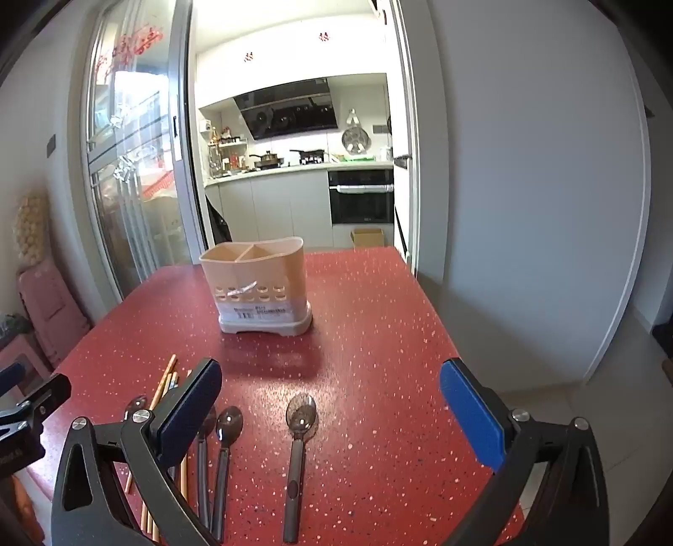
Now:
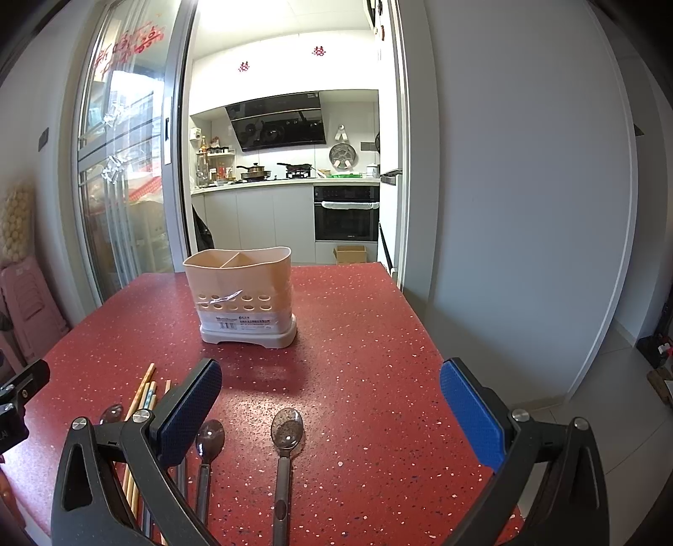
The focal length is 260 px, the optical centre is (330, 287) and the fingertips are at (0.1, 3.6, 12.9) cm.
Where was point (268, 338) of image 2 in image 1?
[285, 326]
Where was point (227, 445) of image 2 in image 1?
[245, 430]
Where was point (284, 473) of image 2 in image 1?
[297, 455]
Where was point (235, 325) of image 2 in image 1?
[252, 315]
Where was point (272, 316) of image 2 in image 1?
[287, 305]
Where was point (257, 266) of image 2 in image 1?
[271, 258]
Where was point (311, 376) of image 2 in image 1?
[326, 362]
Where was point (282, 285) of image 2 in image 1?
[296, 275]
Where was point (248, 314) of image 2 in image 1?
[264, 304]
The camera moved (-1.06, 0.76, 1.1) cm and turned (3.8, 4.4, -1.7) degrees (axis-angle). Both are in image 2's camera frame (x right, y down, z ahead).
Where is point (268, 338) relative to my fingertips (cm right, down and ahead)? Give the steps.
In image 1: (285, 326)
Lens distortion: small
Without the rotation = (285, 326) rotated by (-3.8, -4.4, 1.7) degrees = (262, 343)
Disparity in x = 262 - 268 = -6 px, too small to triangulate
Estimated depth ≈ 35.6 cm
Right of the camera ≈ -8.7 cm
Down from the camera ≈ 7.3 cm
Offset = (right, down, depth) - fingertips = (-8.7, 7.3, 35.6) - (0.1, 3.6, 12.9) = (-8.8, 3.7, 22.7) cm
Would the fingertips close on that exact spot? no
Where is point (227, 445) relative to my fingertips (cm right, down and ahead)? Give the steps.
In image 1: (245, 430)
Lens distortion: too large to triangulate
Estimated depth ≈ 20.9 cm
Right of the camera ≈ -10.2 cm
Down from the camera ≈ 15.9 cm
Offset = (right, down, depth) - fingertips = (-10.2, 15.9, 20.9) - (0.1, 3.6, 12.9) = (-10.3, 12.3, 8.0) cm
Would the fingertips close on that exact spot? no
